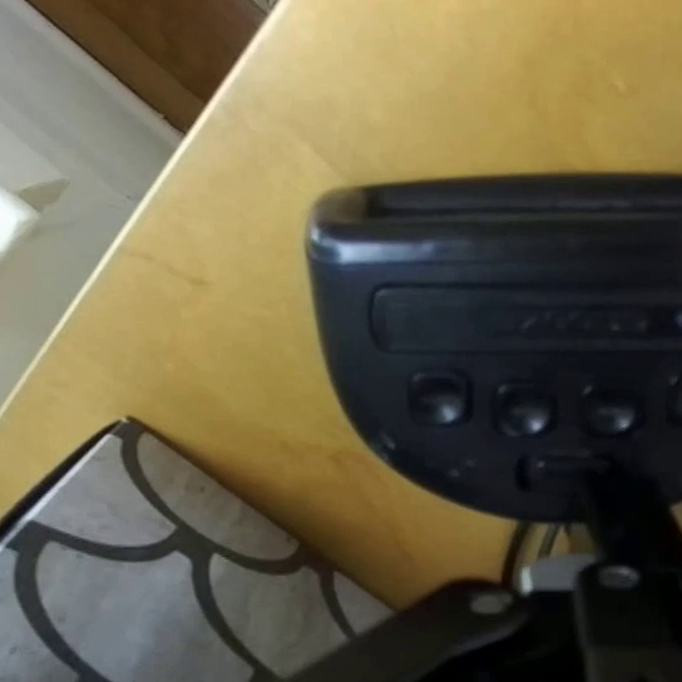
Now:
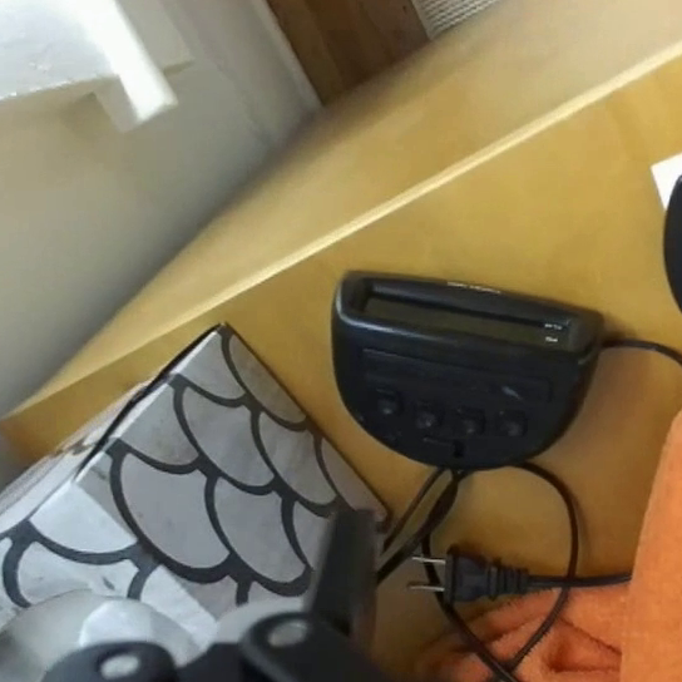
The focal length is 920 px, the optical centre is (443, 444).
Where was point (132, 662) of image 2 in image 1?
on the gripper
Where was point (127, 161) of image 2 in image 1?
[17, 314]
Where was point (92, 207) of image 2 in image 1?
out of view
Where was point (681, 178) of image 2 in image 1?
out of view
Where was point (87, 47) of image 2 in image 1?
out of view
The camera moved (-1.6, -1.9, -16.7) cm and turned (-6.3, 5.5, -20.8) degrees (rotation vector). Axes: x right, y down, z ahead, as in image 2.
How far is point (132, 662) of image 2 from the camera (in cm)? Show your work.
In image 1: it moves with the camera, so can't triangulate
Depth ~ 10.7 cm
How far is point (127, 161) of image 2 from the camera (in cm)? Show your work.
In image 1: (17, 314)
Lens distortion: small
Without the rotation = (17, 314) rotated by (6.3, -5.5, 20.8) degrees = (-9, 29)
Parallax in x = -9 - 127 = -136 px
Pixels from centre = -9 - 443 = -452 px
Depth = (focal length * move right - pixels from centre * move ahead) / parallax = (920 * (-1.6) - (-452) * (-16.7)) / (-136) = (-1472 - 7548.4) / (-136) = -9020.4 / (-136) = 66.3 cm
